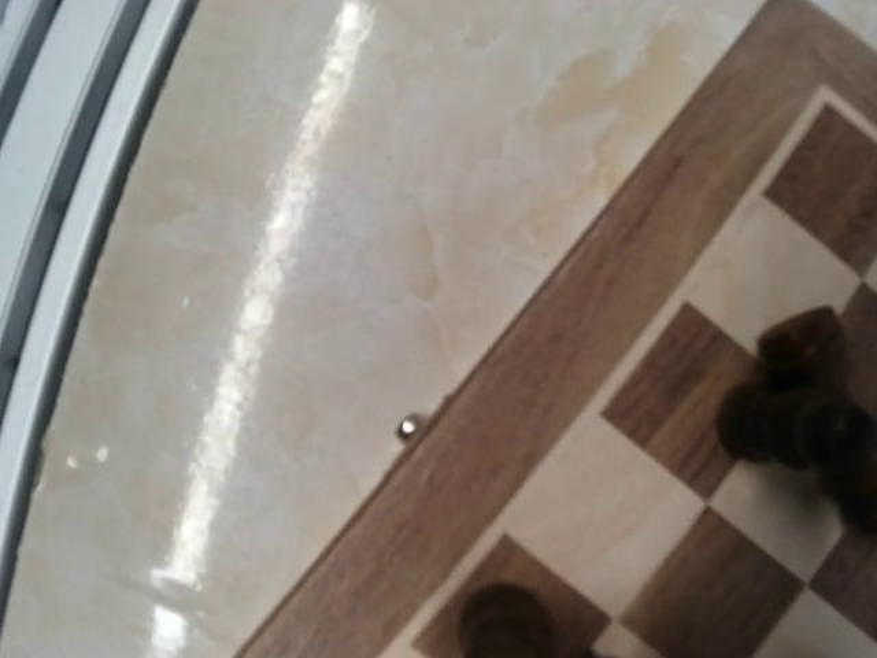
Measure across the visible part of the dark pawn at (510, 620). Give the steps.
Real size ≈ 1.8 cm
Opposite edges: (459, 620), (550, 620)
Apparent size = 550 − 459 = 91 px
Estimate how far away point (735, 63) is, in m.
0.149
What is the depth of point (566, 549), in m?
0.138
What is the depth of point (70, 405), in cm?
17.1
